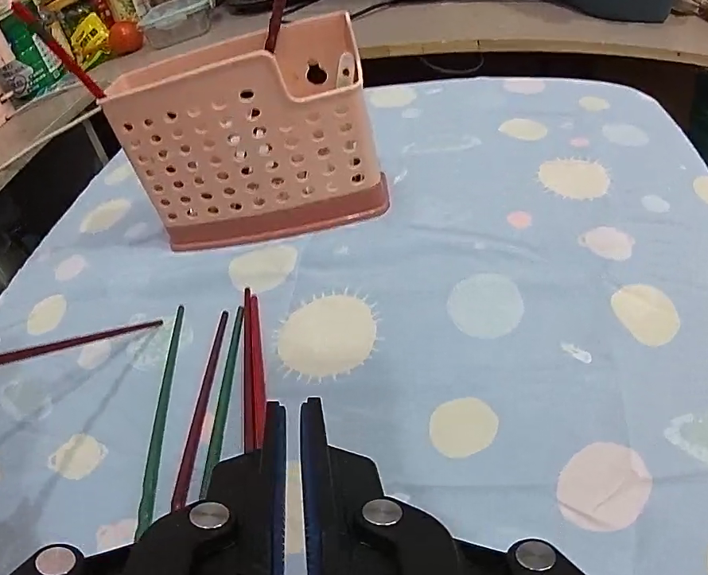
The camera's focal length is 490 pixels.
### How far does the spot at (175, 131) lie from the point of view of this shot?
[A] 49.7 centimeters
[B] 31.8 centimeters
B

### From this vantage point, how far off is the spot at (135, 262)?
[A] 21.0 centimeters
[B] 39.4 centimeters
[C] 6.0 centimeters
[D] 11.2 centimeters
B

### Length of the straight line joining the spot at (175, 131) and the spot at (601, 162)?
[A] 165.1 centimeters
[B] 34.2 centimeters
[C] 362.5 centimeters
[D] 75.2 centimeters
B

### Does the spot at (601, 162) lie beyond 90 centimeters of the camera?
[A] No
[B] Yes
A

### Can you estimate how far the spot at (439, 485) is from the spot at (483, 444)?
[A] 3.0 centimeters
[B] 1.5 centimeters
A

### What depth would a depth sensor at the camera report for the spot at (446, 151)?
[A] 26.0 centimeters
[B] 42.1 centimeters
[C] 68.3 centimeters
B

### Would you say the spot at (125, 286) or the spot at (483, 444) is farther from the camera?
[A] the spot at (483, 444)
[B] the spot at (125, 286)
B

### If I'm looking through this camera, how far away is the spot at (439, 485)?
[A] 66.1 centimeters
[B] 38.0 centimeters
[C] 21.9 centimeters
C

